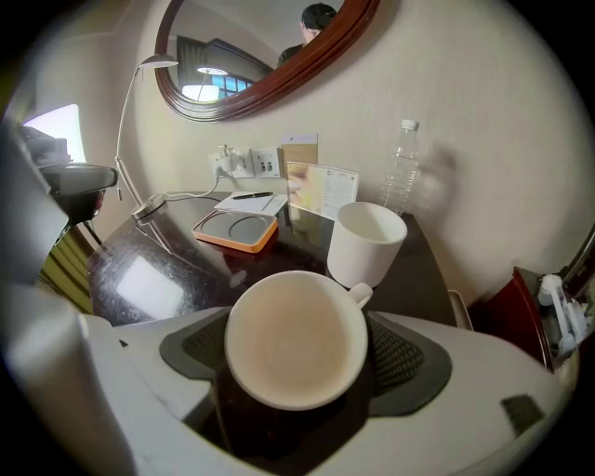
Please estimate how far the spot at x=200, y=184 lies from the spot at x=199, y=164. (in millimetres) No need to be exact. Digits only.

91

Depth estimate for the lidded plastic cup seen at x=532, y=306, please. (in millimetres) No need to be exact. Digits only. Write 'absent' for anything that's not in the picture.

absent

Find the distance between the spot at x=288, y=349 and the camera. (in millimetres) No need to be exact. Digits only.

76

